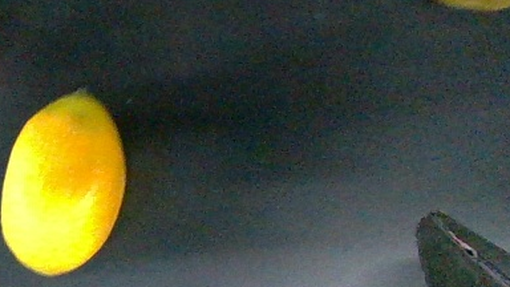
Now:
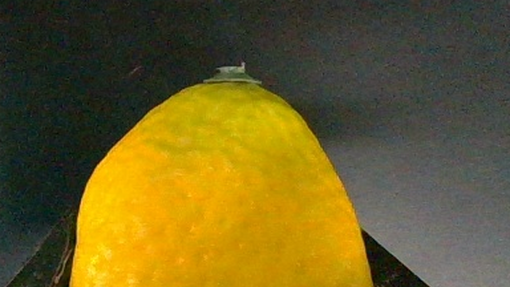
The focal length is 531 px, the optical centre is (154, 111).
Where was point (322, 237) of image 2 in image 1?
moved
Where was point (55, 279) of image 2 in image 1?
on the gripper
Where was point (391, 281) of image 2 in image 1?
on the gripper
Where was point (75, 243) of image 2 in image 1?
on the gripper
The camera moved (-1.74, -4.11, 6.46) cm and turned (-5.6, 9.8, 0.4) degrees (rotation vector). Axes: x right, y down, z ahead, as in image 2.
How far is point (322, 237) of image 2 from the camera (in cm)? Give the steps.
Same point in image 1: it moved, so can't triangulate
Depth ≈ 7.2 cm
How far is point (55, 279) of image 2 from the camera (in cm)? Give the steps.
Same point in image 1: it moves with the camera, so can't triangulate
Depth ≈ 7.2 cm
